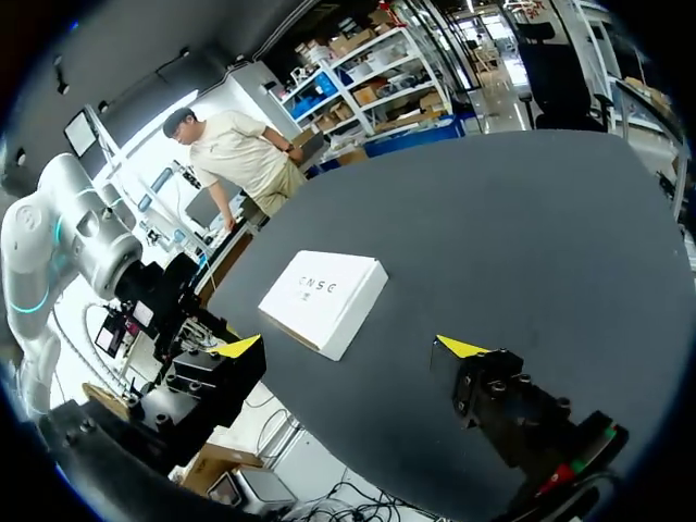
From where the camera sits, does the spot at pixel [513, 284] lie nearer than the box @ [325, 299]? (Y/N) Y
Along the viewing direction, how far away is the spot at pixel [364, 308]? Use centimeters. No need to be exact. The spot at pixel [364, 308] is at a depth of 29 cm.
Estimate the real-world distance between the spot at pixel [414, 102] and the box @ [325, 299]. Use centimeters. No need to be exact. The segment joining the spot at pixel [414, 102] and the box @ [325, 299] has a length of 314 cm.
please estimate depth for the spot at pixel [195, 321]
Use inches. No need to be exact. Measured from the camera, the spot at pixel [195, 321] is 10 in away.
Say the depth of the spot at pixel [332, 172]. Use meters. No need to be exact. The z-distance from the camera to the spot at pixel [332, 172] is 0.85 m.
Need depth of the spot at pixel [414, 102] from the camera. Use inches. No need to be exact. Seen from the camera, the spot at pixel [414, 102] lies at a depth of 95 in.
